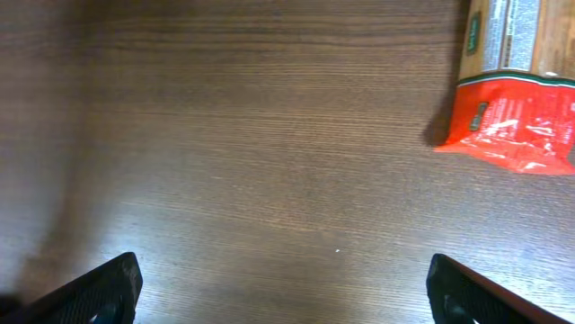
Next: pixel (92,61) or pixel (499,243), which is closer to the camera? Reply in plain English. Of pixel (92,61) and pixel (499,243), the shallower in depth is pixel (499,243).
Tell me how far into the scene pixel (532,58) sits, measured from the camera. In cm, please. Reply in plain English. The camera is separated from pixel (532,58) by 21.1cm.
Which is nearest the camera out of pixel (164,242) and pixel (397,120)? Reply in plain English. Weighing pixel (164,242) against pixel (397,120) for camera distance, the nearer is pixel (397,120).
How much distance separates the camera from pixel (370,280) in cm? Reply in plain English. The distance between the lens and pixel (370,280) is 27.4cm.
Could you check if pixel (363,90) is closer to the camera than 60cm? yes
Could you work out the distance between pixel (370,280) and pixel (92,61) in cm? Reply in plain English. Pixel (370,280) and pixel (92,61) sit about 39.3cm from each other.
